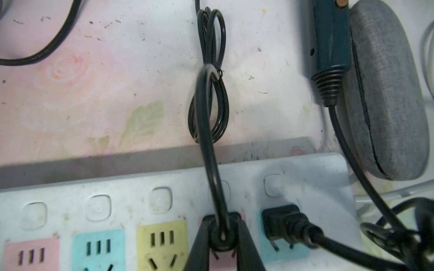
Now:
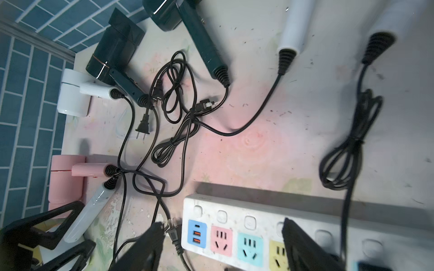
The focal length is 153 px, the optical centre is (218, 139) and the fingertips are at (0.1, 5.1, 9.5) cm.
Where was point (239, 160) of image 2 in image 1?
[47, 107]
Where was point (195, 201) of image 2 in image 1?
out of view
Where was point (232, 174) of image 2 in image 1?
[35, 133]
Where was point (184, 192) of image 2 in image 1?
out of view
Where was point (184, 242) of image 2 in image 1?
out of view
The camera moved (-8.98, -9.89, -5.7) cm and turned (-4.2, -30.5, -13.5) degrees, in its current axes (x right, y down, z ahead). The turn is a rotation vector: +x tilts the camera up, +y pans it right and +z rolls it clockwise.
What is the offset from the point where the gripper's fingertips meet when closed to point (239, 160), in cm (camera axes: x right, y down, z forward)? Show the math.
Same point in image 1: (47, 107)
Lens distortion: small
Corrected for the turn = (47, 107) rotated by (4.2, 30.5, 13.5) degrees = (176, 86)
Disparity in y = 86 - 160 = -74 px
Pixels from centre = 86 - 139 = -53 px
Depth = (focal length * move down - pixels from centre * move ahead) / disparity = (153 * (-9.89) - (-53) * (-5.7)) / (-74) = (-1513.17 - 302.1) / (-74) = -1815.27 / (-74) = 24.5 cm
Right of the camera: about 3.4 cm
Down from the camera: about 3.1 cm
From the fingertips = (right, down, depth) - fingertips = (3.4, 3.1, 24.5) - (0.1, 5.1, 9.5) = (3.3, -2.0, 15.0) cm
Between the fingers? no
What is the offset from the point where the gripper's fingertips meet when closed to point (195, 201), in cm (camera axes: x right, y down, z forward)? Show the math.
Same point in image 1: out of view, so can't triangulate
Estimated depth: about 24.4 cm
Right of the camera: about -3.6 cm
Down from the camera: about 9.2 cm
From the fingertips = (right, down, depth) - fingertips = (-3.6, 9.2, 24.4) - (0.1, 5.1, 9.5) = (-3.7, 4.1, 14.9) cm
Between the fingers? no
